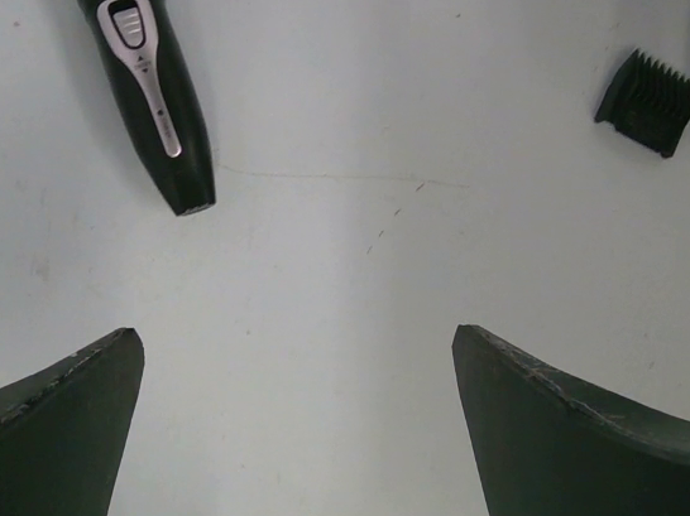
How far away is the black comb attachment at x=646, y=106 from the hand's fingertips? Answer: 0.278 m
